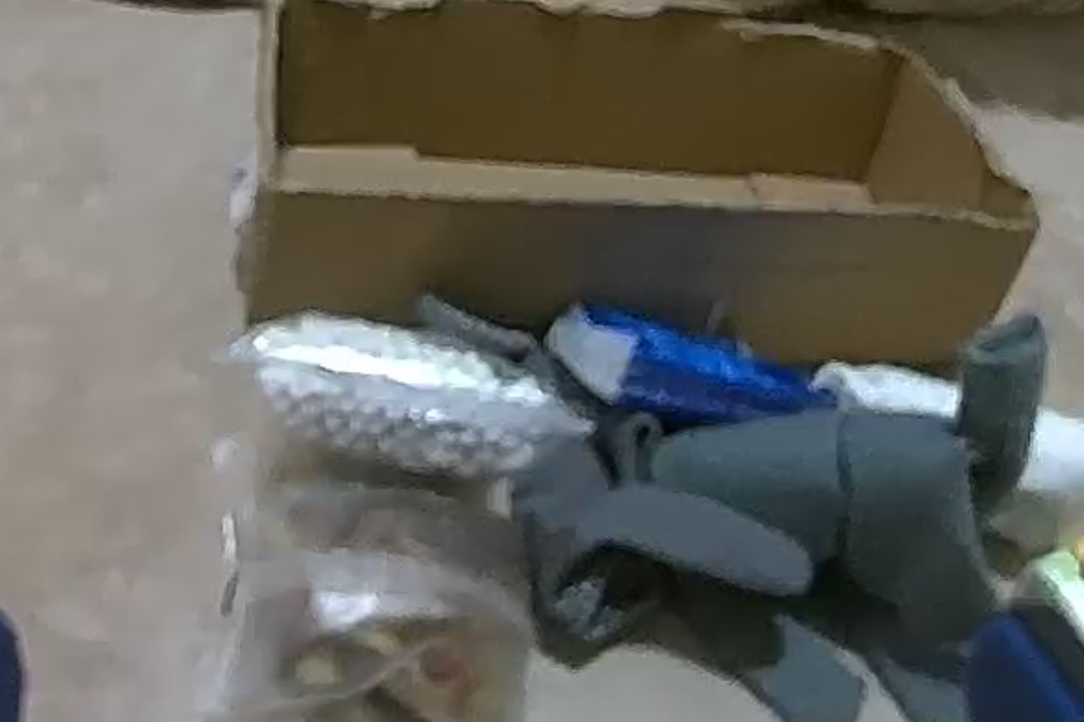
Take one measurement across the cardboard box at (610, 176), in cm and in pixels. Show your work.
Actual span ≈ 28.2 cm
Opposite edges: (261, 148), (1033, 211)
Span in pixels = √((1033 - 261)² + (211 - 148)²) = 775 px
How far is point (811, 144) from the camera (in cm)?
45.6
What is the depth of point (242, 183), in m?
0.380
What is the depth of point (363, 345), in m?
0.272
